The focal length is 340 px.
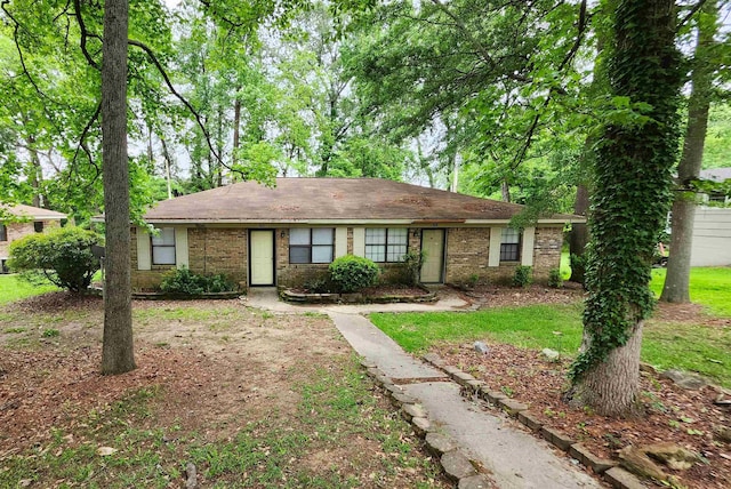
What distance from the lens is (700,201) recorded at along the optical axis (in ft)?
20.1

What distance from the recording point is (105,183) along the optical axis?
4.61 m

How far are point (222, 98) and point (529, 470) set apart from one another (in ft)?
76.2

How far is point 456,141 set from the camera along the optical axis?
11.6m

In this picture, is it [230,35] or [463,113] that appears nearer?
[463,113]

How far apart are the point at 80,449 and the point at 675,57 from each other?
7.27 m

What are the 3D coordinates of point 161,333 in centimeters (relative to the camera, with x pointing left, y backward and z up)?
(423, -701, -184)

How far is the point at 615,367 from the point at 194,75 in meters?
24.7

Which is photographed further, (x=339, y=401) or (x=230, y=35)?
(x=230, y=35)

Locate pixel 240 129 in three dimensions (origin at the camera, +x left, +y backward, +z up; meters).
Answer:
(8.41, -22.72, 7.72)

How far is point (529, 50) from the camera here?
761cm

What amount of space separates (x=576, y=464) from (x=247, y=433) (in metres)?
3.30

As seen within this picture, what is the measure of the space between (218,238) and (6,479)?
870cm

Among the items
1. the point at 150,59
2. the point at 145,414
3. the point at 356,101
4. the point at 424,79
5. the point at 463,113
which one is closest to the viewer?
the point at 145,414

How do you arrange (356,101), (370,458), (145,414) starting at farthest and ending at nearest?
(356,101) > (145,414) > (370,458)

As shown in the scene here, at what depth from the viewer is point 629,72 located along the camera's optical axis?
371 cm

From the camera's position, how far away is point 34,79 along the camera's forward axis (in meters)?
6.96

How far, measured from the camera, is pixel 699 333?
23.5 feet

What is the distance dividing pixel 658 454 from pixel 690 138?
9.62 m

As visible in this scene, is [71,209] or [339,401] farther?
[71,209]

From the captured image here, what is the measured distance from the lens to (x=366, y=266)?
10555mm

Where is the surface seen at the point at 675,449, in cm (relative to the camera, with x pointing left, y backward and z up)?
(-286, -312, -189)

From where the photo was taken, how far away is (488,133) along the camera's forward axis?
5.07m
